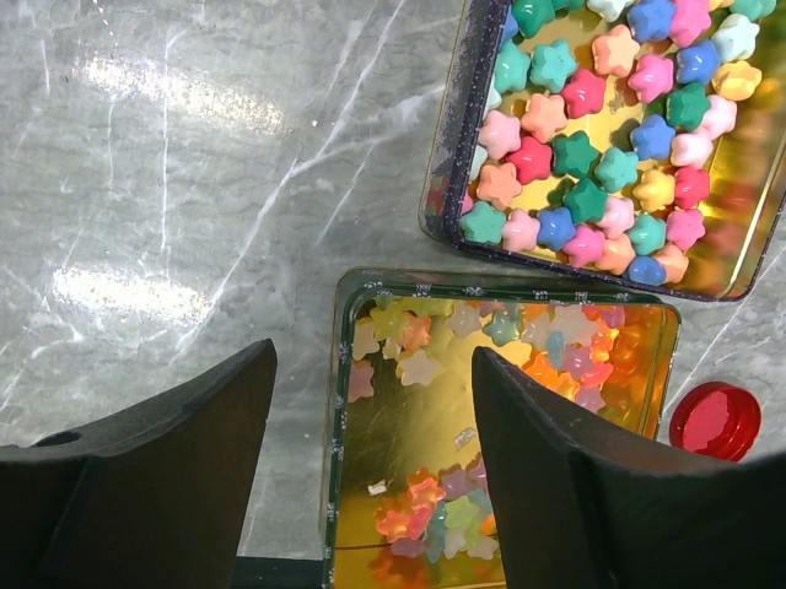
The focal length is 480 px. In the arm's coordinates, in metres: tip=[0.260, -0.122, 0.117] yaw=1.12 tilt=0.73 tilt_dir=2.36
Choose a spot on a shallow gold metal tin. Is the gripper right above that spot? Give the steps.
Shallow gold metal tin: at (397, 432)
Where the gripper would land: (338, 309)
Offset right in the picture ≈ 0.038 m
Offset up in the picture ≈ -0.081 m
Picture right, in the arm's axes = (cos(yaw), sin(yaw)) = (cos(1.12), sin(1.12)) = (0.436, 0.900)
Picture up, in the arm's axes = (-sin(yaw), cos(yaw)) = (-0.900, 0.436)
Move = offset right × picture right + offset up × picture up = 0.038 × (0.436, 0.900) + (-0.081) × (-0.900, 0.436) = (0.089, -0.001) m
New position = tip + move = (0.260, -0.122) + (0.089, -0.001) = (0.349, -0.123) m
Distance to move = √(0.089² + (-0.001)²) = 0.089 m
Lined up (within 0.02 m)? 0.089 ≥ 0.02, so no
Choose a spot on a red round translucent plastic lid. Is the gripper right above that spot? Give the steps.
Red round translucent plastic lid: at (716, 422)
Where the gripper would land: (338, 309)
Offset right in the picture ≈ 0.271 m
Offset up in the picture ≈ -0.103 m
Picture right, in the arm's axes = (cos(yaw), sin(yaw)) = (cos(1.12), sin(1.12)) = (0.436, 0.900)
Picture up, in the arm's axes = (-sin(yaw), cos(yaw)) = (-0.900, 0.436)
Move = offset right × picture right + offset up × picture up = 0.271 × (0.436, 0.900) + (-0.103) × (-0.900, 0.436) = (0.211, 0.199) m
New position = tip + move = (0.260, -0.122) + (0.211, 0.199) = (0.471, 0.077) m
Distance to move = √(0.211² + 0.199²) = 0.290 m
Lined up (within 0.02 m)? 0.290 ≥ 0.02, so no
